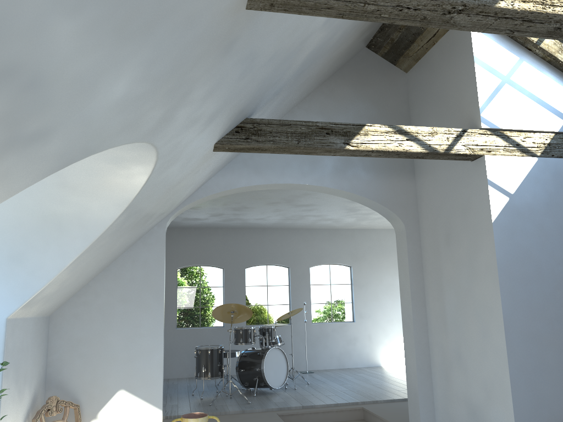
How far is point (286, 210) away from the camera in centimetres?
841

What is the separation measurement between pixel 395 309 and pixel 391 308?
77 mm

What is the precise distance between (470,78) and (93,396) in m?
4.51

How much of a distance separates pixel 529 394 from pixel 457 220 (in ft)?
5.28

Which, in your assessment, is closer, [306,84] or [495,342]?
[495,342]

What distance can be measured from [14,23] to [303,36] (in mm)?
2307

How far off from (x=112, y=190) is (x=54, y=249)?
633 mm

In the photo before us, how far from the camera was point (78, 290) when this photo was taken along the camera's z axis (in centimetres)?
451

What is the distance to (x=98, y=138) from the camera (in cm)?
202

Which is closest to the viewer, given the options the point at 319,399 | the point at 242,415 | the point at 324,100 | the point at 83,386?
the point at 83,386

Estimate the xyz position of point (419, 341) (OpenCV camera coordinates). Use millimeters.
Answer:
(1456, 1380, 5154)

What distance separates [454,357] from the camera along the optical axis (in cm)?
470

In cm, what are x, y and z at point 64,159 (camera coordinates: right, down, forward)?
(-86, -21, 193)

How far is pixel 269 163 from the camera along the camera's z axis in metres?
5.19

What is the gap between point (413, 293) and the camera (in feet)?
17.2

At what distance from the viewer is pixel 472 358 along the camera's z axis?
174 inches

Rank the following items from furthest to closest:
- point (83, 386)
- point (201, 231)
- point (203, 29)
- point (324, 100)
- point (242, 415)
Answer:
point (201, 231), point (242, 415), point (324, 100), point (83, 386), point (203, 29)

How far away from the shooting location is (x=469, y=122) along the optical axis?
4.50 meters

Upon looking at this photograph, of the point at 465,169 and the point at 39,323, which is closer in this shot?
the point at 39,323

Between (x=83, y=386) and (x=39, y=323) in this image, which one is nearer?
(x=39, y=323)

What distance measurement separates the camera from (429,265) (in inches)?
204

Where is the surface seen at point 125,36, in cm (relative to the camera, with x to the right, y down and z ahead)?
(-49, -55, 153)

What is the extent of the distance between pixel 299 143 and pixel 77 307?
257 centimetres
